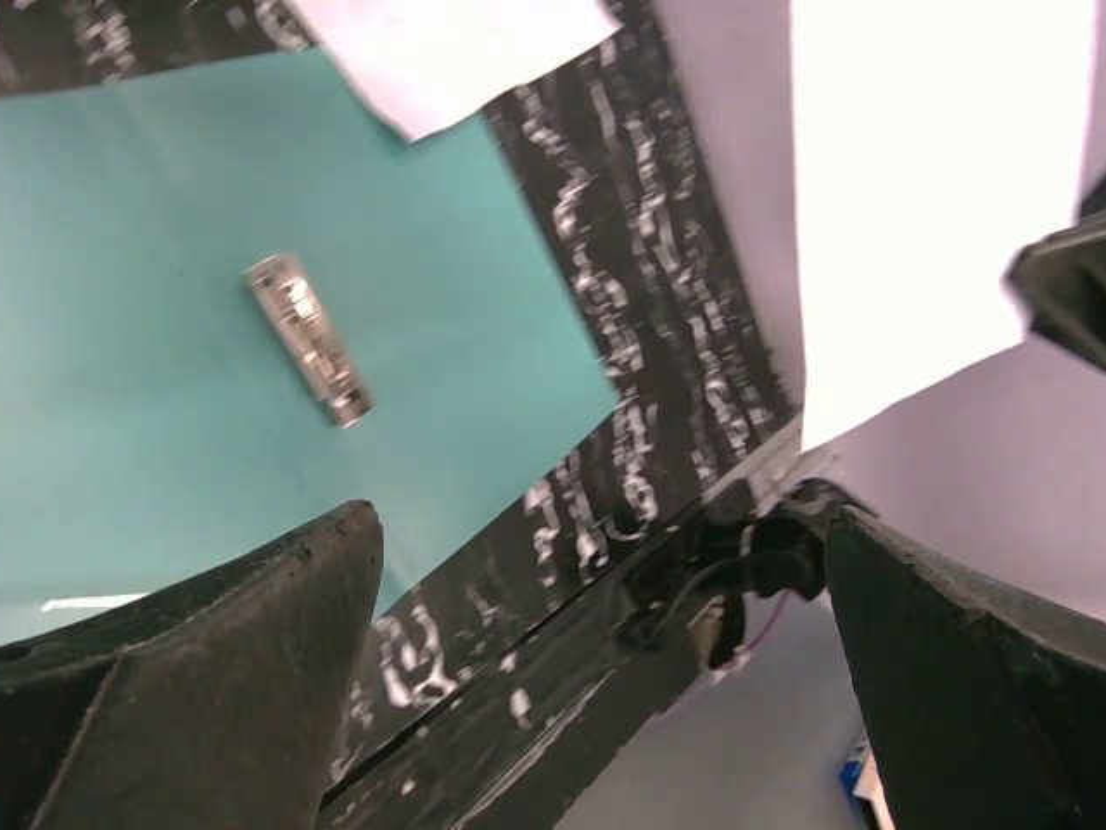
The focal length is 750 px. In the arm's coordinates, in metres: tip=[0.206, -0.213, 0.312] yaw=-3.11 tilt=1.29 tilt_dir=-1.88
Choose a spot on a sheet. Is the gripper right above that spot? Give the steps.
Sheet: at (939, 99)
Going straight down, the gripper lands at: (120, 569)
Gap right in the picture: about 0.091 m
Gap up in the picture: about 0.125 m
Picture right, in the arm's axes = (cos(yaw), sin(yaw)) = (cos(-3.11), sin(-3.11)) = (-1.000, -0.032)
Picture up, in the arm's axes = (-sin(yaw), cos(yaw)) = (0.032, -1.000)
Move = gap right * picture right + gap up * picture up = 0.091 * (-1.000, -0.032) + 0.125 * (0.032, -1.000) = (-0.087, -0.128) m
Goal = tip + move = (0.206, -0.213) + (-0.087, -0.128) = (0.119, -0.341) m
Distance to move = sqrt((-0.087)^2 + (-0.128)^2) = 0.155 m
Lined up (within 0.02 m)? 0.155 >= 0.02, so no
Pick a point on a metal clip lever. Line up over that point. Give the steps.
Metal clip lever: at (277, 277)
Going straight down, the gripper lands at: (120, 569)
Gap right in the picture: about 0.051 m
Gap up in the picture: about 0.159 m
Picture right, in the arm's axes = (cos(yaw), sin(yaw)) = (cos(-3.11), sin(-3.11)) = (-1.000, -0.032)
Picture up, in the arm's axes = (-sin(yaw), cos(yaw)) = (0.032, -1.000)
Move = gap right * picture right + gap up * picture up = 0.051 * (-1.000, -0.032) + 0.159 * (0.032, -1.000) = (-0.046, -0.161) m
Goal = tip + move = (0.206, -0.213) + (-0.046, -0.161) = (0.160, -0.374) m
Distance to move = sqrt((-0.046)^2 + (-0.161)^2) = 0.167 m
Already lined up (within 0.02 m)? 0.167 >= 0.02, so no
